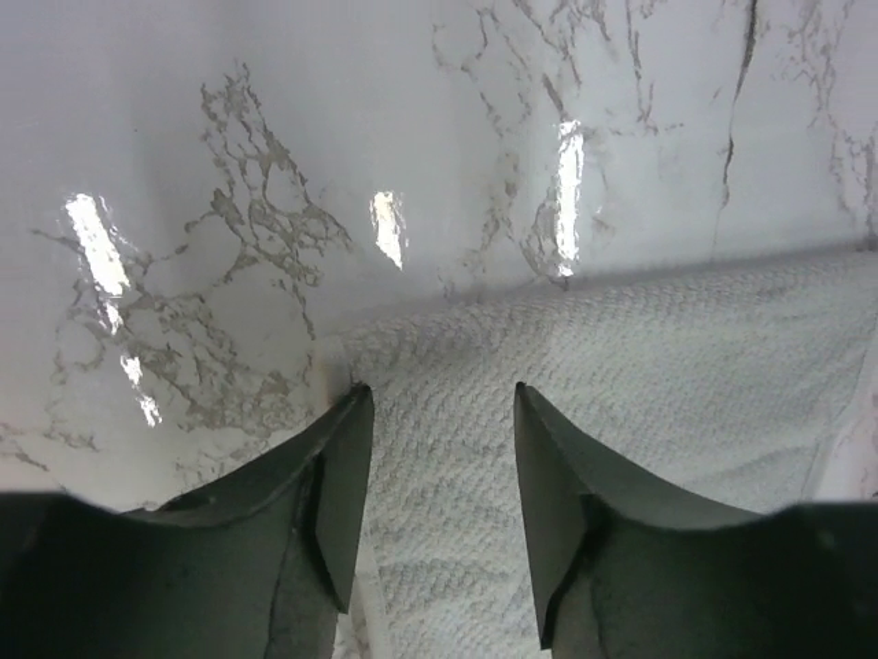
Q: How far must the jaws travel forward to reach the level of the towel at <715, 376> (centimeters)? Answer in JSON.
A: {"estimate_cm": 3.9}
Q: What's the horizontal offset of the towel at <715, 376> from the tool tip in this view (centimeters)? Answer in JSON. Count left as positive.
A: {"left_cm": -10.7}
